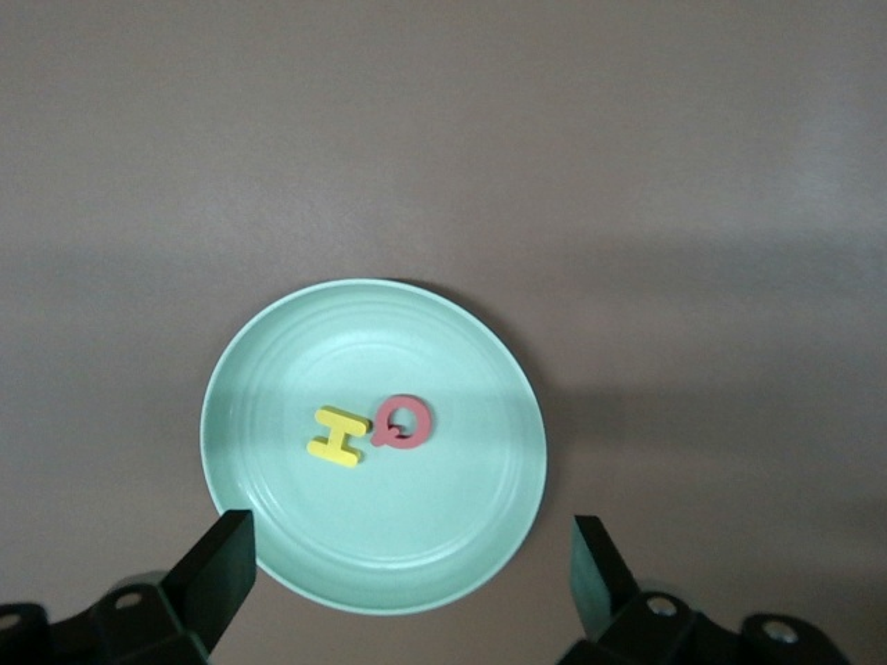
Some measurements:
> How broad is the pale green plate at (402, 532)?
1: 12.0 centimetres
2: 19.8 centimetres
3: 4.5 centimetres
4: 7.3 centimetres
2
> how far between the pink Q-shaped letter at (390, 435) and the yellow H-shaped letter at (343, 423)
1: 6.2 centimetres
2: 1.3 centimetres
3: 13.4 centimetres
4: 2.9 centimetres
4
> More than 7 centimetres wide: is that true of the pink Q-shaped letter at (390, 435)?
1: Yes
2: No
2
